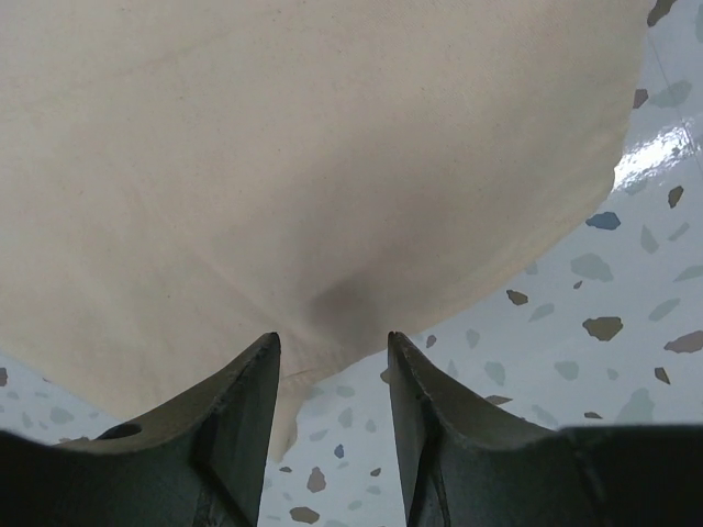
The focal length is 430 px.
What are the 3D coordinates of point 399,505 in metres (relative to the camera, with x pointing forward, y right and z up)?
(0.286, 0.027, -0.161)

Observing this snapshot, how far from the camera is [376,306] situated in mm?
169

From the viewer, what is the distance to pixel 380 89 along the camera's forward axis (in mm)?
143

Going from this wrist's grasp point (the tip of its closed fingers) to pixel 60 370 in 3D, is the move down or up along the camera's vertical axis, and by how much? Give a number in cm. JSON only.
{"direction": "down", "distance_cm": 2.2}

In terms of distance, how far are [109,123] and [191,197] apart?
0.041 metres

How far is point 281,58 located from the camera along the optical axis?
0.490 feet

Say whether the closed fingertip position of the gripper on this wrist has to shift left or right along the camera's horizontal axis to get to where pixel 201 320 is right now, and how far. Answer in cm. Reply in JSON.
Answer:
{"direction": "left", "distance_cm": 5.7}

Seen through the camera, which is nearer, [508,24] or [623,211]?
[508,24]

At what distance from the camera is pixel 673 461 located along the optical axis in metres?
0.032

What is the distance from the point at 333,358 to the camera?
0.575 ft

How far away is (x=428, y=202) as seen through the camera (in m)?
0.153

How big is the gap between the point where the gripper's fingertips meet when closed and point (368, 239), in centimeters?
3.8

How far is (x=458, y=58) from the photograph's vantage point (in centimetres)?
13.5

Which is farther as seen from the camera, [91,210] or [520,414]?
[520,414]

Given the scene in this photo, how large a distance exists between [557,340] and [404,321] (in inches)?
4.40

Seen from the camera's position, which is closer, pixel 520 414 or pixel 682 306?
pixel 682 306

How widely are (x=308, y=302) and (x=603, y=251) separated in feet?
0.501

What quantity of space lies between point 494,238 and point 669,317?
0.423 ft

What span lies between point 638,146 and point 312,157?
0.155 m

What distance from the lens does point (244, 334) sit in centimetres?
17.8

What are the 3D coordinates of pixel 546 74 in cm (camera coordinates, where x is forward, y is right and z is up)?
(13.5, 6.0, 6.2)

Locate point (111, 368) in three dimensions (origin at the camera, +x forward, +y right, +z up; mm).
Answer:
(189, -110, -45)

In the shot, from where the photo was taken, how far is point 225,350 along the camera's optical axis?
181mm

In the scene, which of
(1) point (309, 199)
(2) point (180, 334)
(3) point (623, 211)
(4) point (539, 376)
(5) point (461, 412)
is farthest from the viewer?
(4) point (539, 376)

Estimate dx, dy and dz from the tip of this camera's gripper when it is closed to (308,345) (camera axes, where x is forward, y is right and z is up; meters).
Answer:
(0.027, -0.012, -0.008)

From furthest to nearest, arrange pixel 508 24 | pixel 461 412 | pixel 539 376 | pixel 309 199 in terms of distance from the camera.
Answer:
pixel 539 376, pixel 309 199, pixel 508 24, pixel 461 412

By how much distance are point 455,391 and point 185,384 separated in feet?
0.452
